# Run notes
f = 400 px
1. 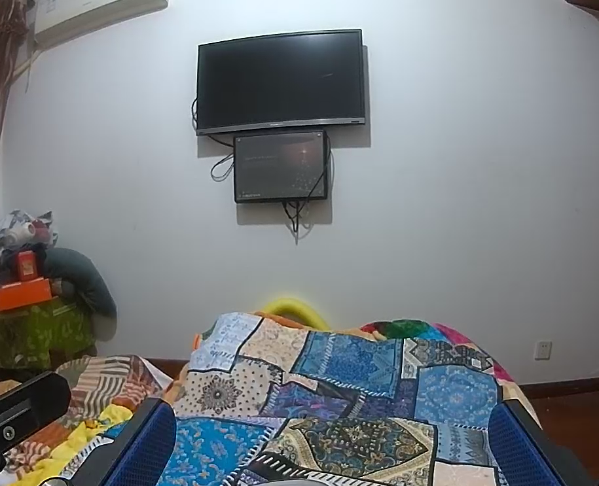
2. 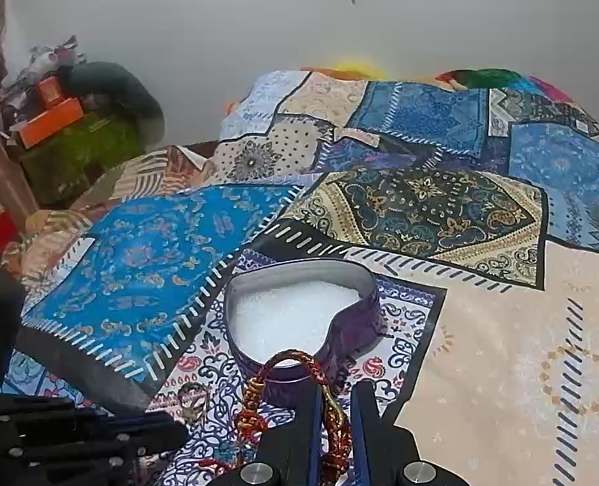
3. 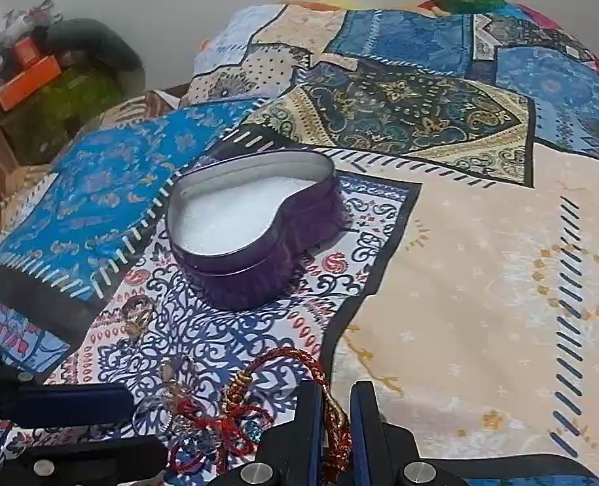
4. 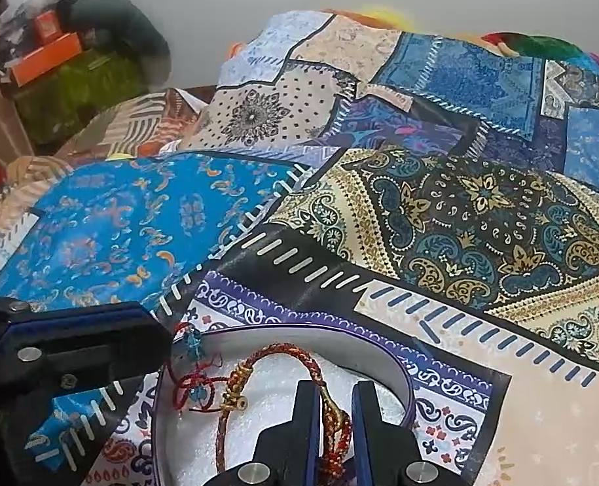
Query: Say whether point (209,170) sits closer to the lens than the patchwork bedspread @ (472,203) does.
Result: no
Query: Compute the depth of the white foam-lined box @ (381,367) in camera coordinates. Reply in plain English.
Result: Looks like 0.15 m.
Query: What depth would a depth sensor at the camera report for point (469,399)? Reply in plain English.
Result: Approximately 0.16 m.
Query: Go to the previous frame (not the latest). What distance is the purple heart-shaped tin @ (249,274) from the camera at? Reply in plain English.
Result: 0.18 m.
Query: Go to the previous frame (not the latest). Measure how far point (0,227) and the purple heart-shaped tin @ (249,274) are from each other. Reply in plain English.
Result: It's about 0.92 m.
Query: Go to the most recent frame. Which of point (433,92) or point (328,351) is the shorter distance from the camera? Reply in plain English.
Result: Point (328,351) is closer to the camera.
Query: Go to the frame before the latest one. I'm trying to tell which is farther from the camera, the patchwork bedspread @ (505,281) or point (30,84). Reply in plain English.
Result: point (30,84)
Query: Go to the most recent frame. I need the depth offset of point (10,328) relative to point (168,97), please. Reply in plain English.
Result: Depth difference is -0.88 m.
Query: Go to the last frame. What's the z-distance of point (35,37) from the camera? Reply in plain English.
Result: It's roughly 1.13 m from the lens.
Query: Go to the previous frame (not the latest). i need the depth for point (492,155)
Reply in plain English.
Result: It's 0.28 m away.
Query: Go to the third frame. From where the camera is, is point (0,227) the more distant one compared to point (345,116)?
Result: yes
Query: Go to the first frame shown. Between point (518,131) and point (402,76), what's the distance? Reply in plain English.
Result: I get 0.56 m.
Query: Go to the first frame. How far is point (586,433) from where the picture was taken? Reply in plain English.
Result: Somewhere near 1.28 m.
